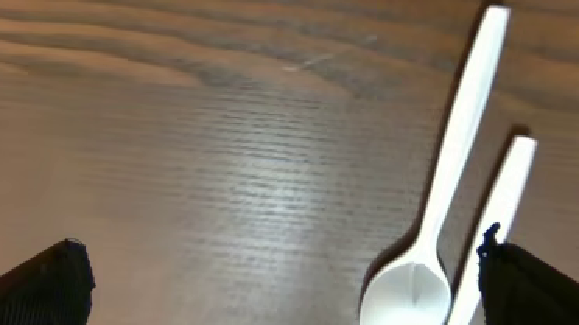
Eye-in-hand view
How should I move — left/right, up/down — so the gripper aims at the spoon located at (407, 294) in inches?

right by 2.2 inches, then down by 4.1 inches

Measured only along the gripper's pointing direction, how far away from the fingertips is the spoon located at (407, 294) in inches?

3.4 inches

